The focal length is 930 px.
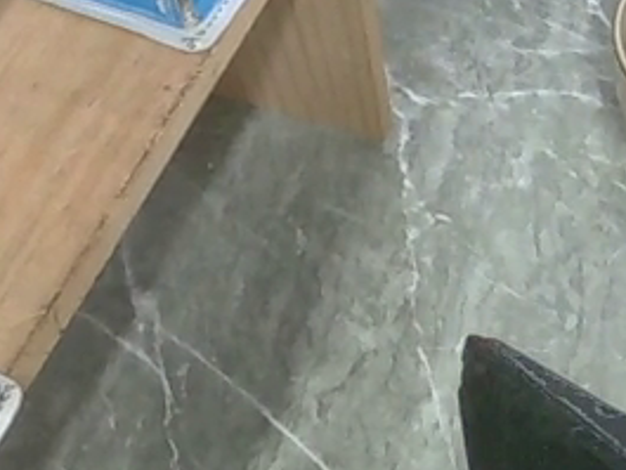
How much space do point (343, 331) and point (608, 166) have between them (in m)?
0.182

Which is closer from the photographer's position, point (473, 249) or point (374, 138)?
point (473, 249)

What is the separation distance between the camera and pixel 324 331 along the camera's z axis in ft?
1.733

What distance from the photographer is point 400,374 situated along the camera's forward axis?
509mm

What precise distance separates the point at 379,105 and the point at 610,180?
0.460 ft

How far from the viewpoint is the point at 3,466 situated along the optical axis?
515 mm

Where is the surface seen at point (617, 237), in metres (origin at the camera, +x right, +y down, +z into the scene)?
(0.168, 0.001, 0.530)

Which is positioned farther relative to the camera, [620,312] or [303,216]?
[303,216]

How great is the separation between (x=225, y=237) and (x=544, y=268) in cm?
18.8

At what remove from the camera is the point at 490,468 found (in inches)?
5.28

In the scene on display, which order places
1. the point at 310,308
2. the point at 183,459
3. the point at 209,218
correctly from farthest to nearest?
the point at 209,218, the point at 310,308, the point at 183,459

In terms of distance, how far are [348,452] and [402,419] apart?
1.33 inches

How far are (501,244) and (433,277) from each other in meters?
0.044

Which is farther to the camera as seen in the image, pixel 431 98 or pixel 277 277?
pixel 431 98

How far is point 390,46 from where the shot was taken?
0.626 metres

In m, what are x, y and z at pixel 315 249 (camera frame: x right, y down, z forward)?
(0.001, 0.009, 0.557)

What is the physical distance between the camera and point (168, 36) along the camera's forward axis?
0.364m

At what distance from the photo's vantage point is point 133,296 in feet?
1.836

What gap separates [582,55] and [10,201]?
39.6 centimetres

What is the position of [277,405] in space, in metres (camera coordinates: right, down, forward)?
(-0.020, 0.094, 0.510)

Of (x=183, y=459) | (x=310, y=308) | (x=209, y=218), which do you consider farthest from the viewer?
(x=209, y=218)

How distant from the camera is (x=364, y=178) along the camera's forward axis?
57.7 cm

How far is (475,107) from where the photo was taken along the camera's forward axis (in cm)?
59.1
